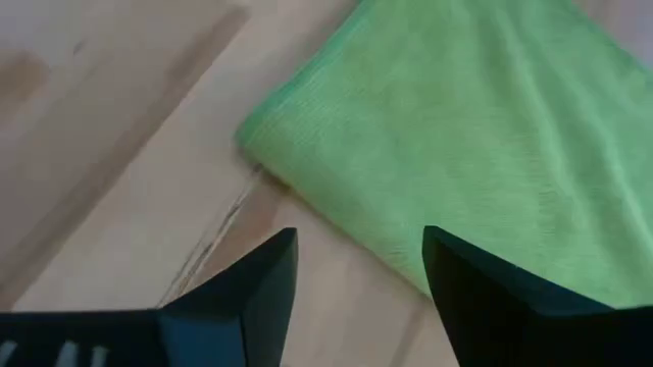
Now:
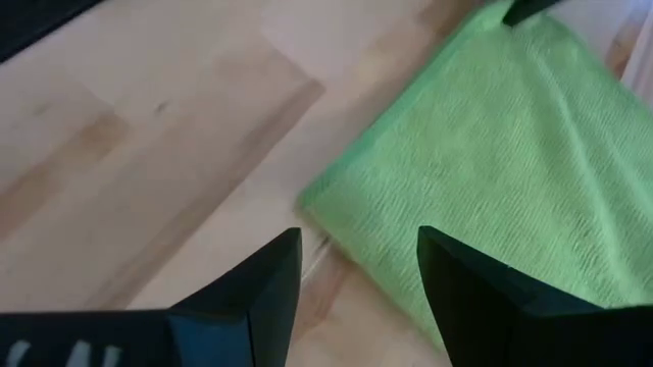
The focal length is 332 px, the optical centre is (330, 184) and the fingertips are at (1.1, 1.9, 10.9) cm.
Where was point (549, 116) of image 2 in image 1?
[492, 39]
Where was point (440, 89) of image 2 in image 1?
[377, 21]
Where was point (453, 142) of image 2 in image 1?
[394, 73]
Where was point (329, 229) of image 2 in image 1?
[266, 164]
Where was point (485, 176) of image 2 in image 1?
[429, 103]
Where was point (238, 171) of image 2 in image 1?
[163, 106]
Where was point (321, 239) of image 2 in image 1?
[252, 166]
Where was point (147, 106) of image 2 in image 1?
[63, 48]
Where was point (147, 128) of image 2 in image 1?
[64, 71]
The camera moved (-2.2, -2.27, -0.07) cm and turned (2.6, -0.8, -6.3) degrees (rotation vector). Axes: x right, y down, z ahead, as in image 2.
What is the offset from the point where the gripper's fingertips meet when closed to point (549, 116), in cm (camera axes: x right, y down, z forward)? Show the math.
Same point in image 1: (492, 39)
Lens distortion: small
With the camera's turn undone = (492, 39) rotated by (-2.6, 0.8, 6.3) degrees = (509, 74)
Shift in y = 74 - 116 = -42 px
Pixels from centre = 74 - 184 = -110 px
Depth = (focal length * move down - pixels from centre * move ahead) / shift = (332 * (-2.27) - (-110) * (-0.07)) / (-42) = (-753.64 - 7.7) / (-42) = -761.34 / (-42) = 18.1 cm
Right of the camera = (x - centre x) * depth / focal length = (549 - 330) * 18.1 / 332 = 11.9 cm
Down from the camera = (y - centre y) * depth / focal length = (116 - 184) * 18.1 / 332 = -3.7 cm
From the fingertips = (right, down, depth) - fingertips = (11.9, -3.7, 18.1) - (1.1, 1.9, 10.9) = (10.8, -5.6, 7.2) cm
Between the fingers? no
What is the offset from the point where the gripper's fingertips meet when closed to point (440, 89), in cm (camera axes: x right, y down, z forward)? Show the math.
Same point in image 1: (377, 21)
Lens distortion: small
With the camera's turn undone = (377, 21) rotated by (-2.6, 0.8, 6.3) degrees = (397, 45)
Shift in y = 45 - 89 = -44 px
Pixels from centre = 45 - 184 = -139 px
Depth = (focal length * move down - pixels from centre * move ahead) / shift = (332 * (-2.27) - (-139) * (-0.07)) / (-44) = (-753.64 - 9.73) / (-44) = -763.37 / (-44) = 17.3 cm
Right of the camera = (x - centre x) * depth / focal length = (440 - 330) * 17.3 / 332 = 5.7 cm
Down from the camera = (y - centre y) * depth / focal length = (89 - 184) * 17.3 / 332 = -5.0 cm
From the fingertips = (right, down, depth) - fingertips = (5.7, -5.0, 17.3) - (1.1, 1.9, 10.9) = (4.6, -6.9, 6.4) cm
Between the fingers? no
